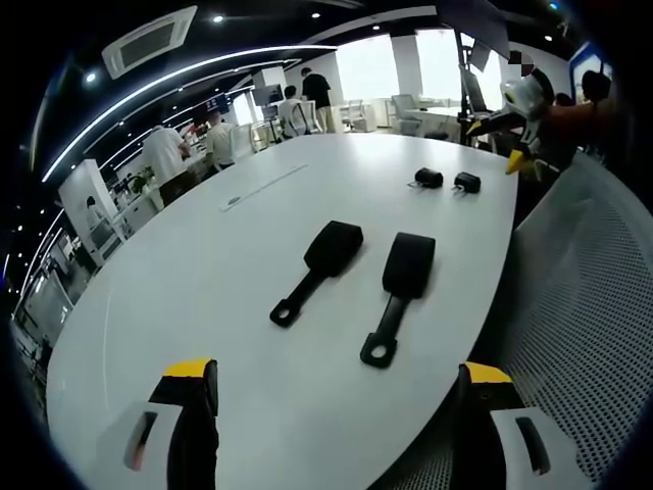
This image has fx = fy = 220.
Check whether the distance from the camera to the point at (418, 132) exceeds 1000 mm. Answer yes or no. -> yes
Check whether the distance from the camera to the point at (388, 225) exceeds 210 mm. Answer yes or no. -> yes
Check whether the distance from the camera to the point at (238, 85) exceeds 3000 mm. Answer yes or no. -> yes
Check whether the distance from the camera to the point at (457, 332) exceeds 80 mm. Answer yes or no. -> yes
Check whether the distance from the camera to the point at (407, 129) exceeds 3000 mm. Answer yes or no. -> no
Check whether the distance from the camera to the point at (450, 330) exceeds 100 mm. Answer yes or no. -> yes
